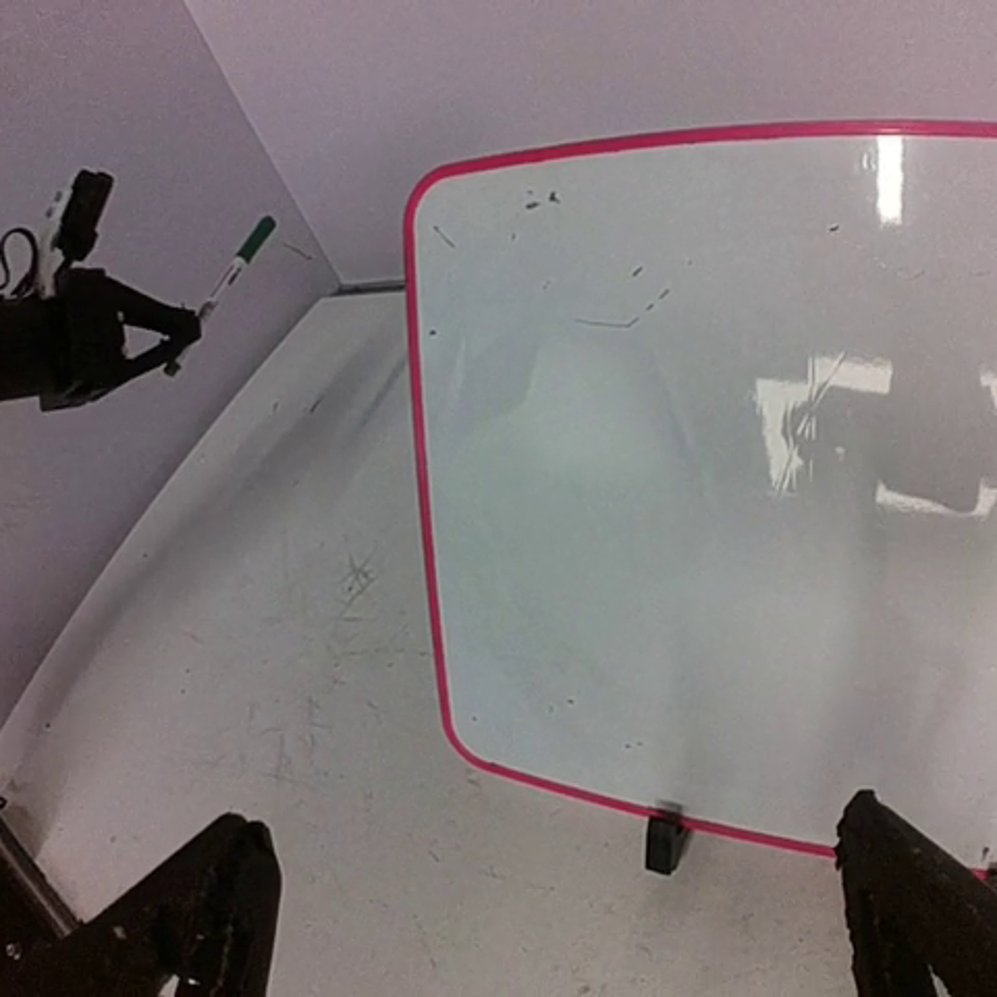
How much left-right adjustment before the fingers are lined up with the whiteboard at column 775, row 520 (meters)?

Relative to the jaws, the side-to-side position of the whiteboard at column 775, row 520 is 0.083 m to the right.

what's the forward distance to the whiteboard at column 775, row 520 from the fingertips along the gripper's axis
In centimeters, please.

Only counting the approach direction, the whiteboard at column 775, row 520 is forward of the fingertip plane by 16.8 cm.

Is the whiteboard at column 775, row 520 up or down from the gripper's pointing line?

To aim directly at the whiteboard at column 775, row 520, the end effector must shift, in its own frame, down.

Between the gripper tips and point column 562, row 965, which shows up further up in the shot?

The gripper tips are further up in the shot.

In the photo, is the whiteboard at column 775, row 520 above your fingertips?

Yes.

